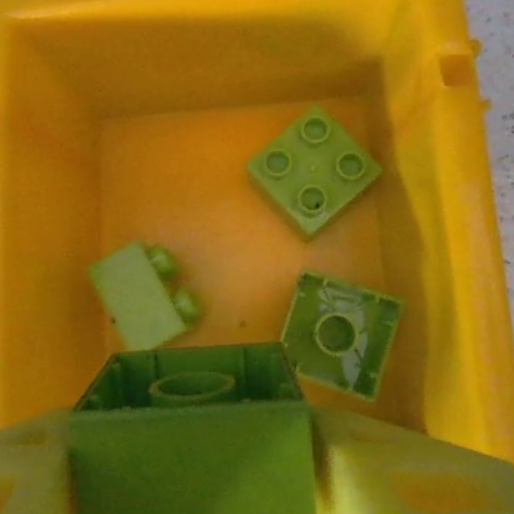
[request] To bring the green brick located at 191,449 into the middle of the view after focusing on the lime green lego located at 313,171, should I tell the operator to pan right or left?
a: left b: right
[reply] a
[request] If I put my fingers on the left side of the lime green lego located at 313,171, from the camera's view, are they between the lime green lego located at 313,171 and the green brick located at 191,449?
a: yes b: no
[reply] a
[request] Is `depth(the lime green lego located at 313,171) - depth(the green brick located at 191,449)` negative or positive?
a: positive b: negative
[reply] a
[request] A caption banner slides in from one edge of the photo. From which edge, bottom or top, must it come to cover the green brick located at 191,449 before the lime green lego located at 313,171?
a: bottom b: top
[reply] a
